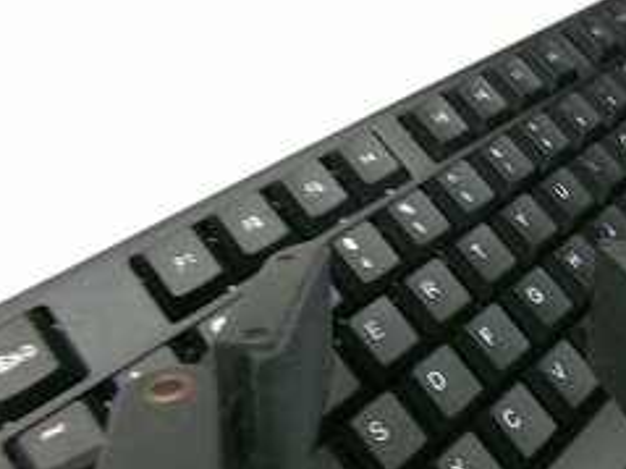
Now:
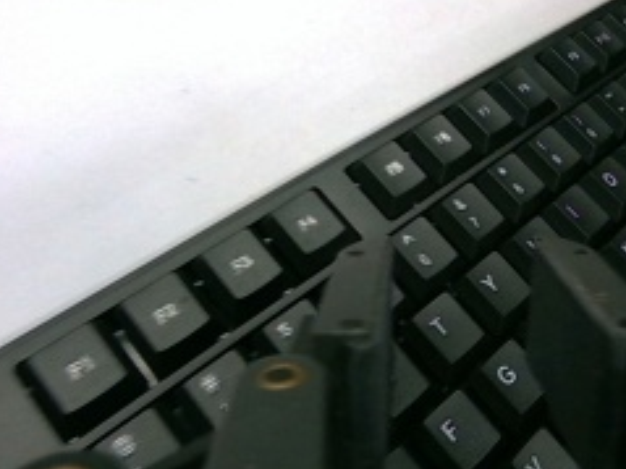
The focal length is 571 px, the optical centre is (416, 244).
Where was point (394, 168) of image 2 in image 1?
[441, 119]
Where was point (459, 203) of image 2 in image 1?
[497, 152]
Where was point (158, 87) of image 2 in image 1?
[228, 42]
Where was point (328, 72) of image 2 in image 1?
[376, 37]
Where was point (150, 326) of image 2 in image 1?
[241, 233]
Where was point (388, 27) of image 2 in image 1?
[429, 0]
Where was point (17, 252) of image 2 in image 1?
[113, 175]
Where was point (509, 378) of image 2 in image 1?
[537, 298]
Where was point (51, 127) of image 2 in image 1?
[137, 71]
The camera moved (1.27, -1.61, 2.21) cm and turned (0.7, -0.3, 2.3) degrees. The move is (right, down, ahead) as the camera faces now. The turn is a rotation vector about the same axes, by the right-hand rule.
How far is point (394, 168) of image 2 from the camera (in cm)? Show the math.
Match in image 1: (441, 119)
Lens distortion: small
Corrected for the turn = (441, 119) rotated by (-0.7, 0.3, -2.3) degrees = (439, 125)
Disparity in x = 439 - 394 = 45 px
Pixels from centre = 439 - 416 = 23 px
Depth = (focal length × move right - pixels from centre × move ahead) / disparity = (571 × 1.27 - 23 × 2.21) / 45 = (725.17 - 50.83) / 45 = 674.34 / 45 = 15.0 cm
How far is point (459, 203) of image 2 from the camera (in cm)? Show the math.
Match in image 1: (497, 152)
Lens distortion: small
Corrected for the turn = (497, 152) rotated by (-0.7, 0.3, -2.3) degrees = (496, 156)
Disparity in y = 156 - 203 = -47 px
Pixels from centre = 156 - 244 = -88 px
Depth = (focal length × move down - pixels from centre × move ahead) / disparity = (571 × (-1.61) - (-88) × 2.21) / (-47) = (-919.31 - (-194.48)) / (-47) = -724.83 / (-47) = 15.4 cm
